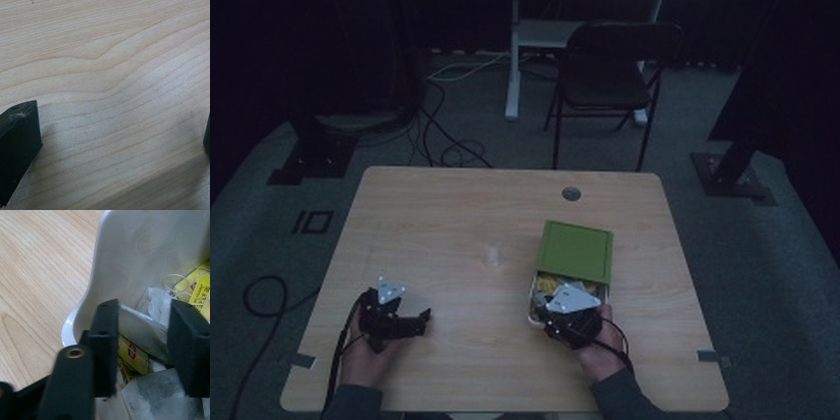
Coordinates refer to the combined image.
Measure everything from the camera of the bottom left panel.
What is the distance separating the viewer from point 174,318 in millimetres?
89

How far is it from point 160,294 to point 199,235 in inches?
1.50

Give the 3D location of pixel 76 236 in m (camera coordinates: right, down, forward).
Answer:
(-0.030, -0.082, 0.231)

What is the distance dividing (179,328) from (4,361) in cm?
12.7

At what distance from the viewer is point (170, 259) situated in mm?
115

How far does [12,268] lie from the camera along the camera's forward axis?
0.202 m

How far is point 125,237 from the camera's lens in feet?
0.286

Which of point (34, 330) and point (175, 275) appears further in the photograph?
point (34, 330)

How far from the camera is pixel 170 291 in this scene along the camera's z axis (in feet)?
0.440

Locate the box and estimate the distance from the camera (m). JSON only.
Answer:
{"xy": [130, 248], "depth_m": 0.095}

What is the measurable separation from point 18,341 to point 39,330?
0.016 meters

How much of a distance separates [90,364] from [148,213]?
0.060m

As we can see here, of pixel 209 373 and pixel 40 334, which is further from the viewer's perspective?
pixel 40 334

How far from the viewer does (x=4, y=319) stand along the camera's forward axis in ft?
0.576

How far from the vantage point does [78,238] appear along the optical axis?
0.230 metres

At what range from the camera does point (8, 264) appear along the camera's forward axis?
204 mm

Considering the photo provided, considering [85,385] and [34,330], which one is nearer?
[85,385]

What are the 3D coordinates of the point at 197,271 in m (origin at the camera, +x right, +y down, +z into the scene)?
(0.056, -0.026, 0.131)
